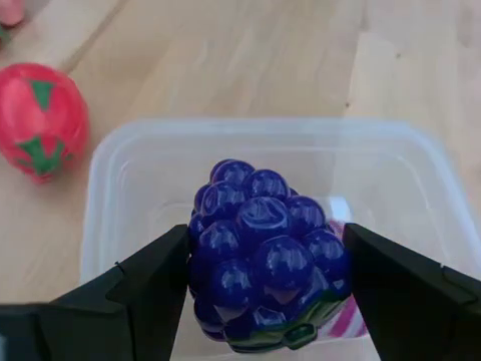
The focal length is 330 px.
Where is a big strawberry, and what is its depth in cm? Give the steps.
Pixel: (36, 118)
Endpoints: (7, 66), (62, 168)
Size in pixels = √((62 - 7)² + (168 - 66)²) = 116 px
Real size ≈ 5.4 cm
Distance = focal length · real size / size in pixels = 330 · 5.4 / 116 = 15.4 cm
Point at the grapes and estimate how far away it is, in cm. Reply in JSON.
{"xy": [263, 255], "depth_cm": 7.5}
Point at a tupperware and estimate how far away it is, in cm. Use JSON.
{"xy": [113, 191], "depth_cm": 13.2}
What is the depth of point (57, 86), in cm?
15.6
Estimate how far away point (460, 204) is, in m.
0.151
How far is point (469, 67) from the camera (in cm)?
28.4
